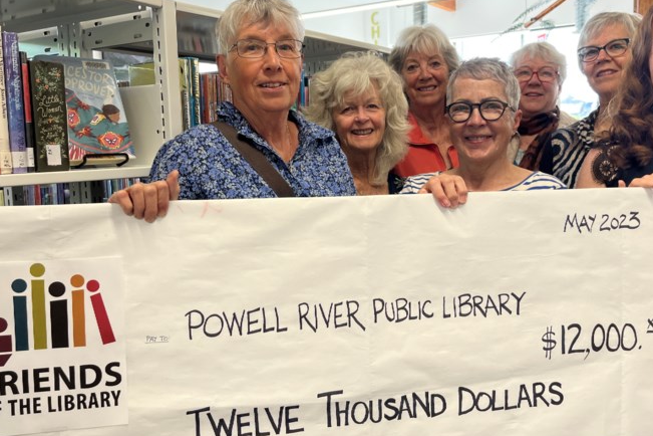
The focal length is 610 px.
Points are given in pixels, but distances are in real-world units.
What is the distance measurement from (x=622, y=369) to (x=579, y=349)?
0.35 feet

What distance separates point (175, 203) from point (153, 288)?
168 millimetres

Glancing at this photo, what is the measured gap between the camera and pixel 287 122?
1.67m

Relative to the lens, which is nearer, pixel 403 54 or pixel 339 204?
pixel 339 204

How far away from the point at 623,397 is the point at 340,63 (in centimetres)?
136

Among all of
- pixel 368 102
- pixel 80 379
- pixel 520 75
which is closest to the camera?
pixel 80 379

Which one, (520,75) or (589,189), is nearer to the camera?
(589,189)

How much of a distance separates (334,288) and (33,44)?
151cm

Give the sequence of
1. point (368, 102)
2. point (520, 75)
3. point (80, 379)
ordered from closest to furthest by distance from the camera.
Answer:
point (80, 379) → point (368, 102) → point (520, 75)

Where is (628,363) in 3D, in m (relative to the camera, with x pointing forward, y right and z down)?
(1.30, 0.66, 0.32)

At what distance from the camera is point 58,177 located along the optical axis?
5.28ft

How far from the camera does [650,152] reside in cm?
137

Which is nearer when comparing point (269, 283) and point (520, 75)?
point (269, 283)

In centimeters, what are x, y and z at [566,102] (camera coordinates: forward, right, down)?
(835, 338, -162)

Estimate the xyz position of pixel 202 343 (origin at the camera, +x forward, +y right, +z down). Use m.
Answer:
(1.21, -0.24, 0.24)

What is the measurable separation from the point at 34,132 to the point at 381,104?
41.2 inches

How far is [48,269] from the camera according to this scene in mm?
1156

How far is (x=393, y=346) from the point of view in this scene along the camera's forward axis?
126 cm

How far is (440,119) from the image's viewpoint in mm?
2340

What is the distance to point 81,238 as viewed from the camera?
116cm

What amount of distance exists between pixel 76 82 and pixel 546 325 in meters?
1.37

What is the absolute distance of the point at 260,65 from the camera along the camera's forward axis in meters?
1.52

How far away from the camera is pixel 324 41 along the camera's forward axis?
2.71 m
